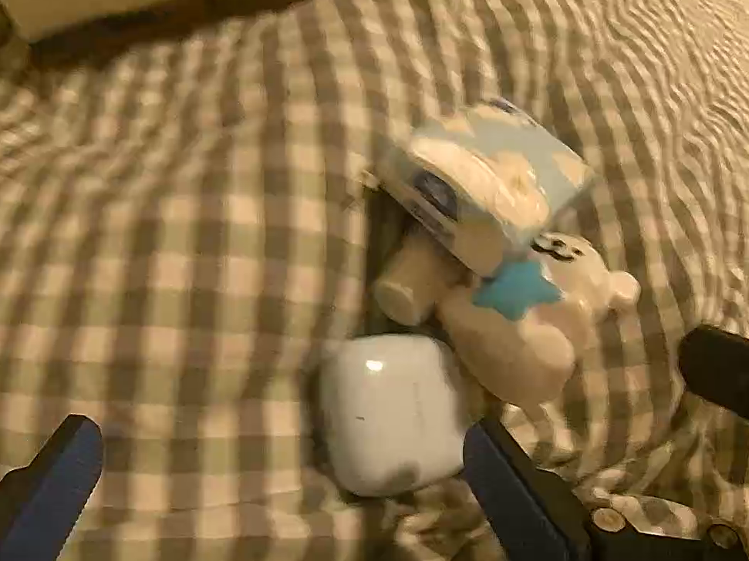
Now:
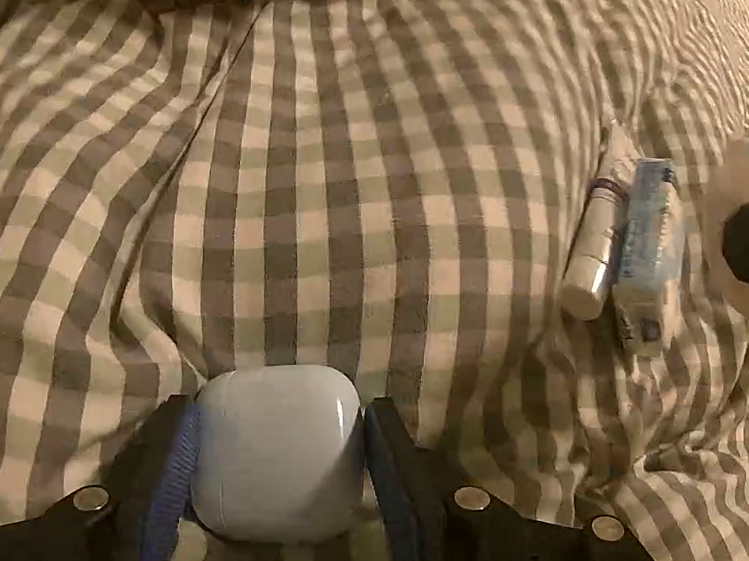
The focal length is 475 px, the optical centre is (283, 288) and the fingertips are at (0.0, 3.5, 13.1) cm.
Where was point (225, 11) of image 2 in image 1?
[105, 60]
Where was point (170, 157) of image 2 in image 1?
[13, 202]
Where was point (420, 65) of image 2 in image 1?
[234, 88]
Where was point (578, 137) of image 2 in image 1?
[409, 128]
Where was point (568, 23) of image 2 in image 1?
[430, 12]
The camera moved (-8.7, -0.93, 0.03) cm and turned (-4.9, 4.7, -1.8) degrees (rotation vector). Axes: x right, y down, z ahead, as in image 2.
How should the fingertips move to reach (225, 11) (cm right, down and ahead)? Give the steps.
Same point in image 1: (105, 60)
Lens distortion: too large to triangulate
Estimated depth: about 20.6 cm
Right of the camera: about -2.9 cm
Down from the camera: about -13.8 cm
From the fingertips = (right, down, depth) - fingertips = (-2.9, -13.8, 20.6) - (0.0, 3.5, 13.1) = (-2.9, -17.3, 7.5) cm
Between the fingers? no
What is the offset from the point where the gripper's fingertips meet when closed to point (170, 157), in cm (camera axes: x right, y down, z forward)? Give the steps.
Same point in image 1: (13, 202)
Lens distortion: too large to triangulate
Estimated depth: about 15.0 cm
Right of the camera: about -3.8 cm
Down from the camera: about -4.3 cm
From the fingertips = (right, down, depth) - fingertips = (-3.8, -4.3, 15.0) - (0.0, 3.5, 13.1) = (-3.8, -7.8, 1.9) cm
Between the fingers? no
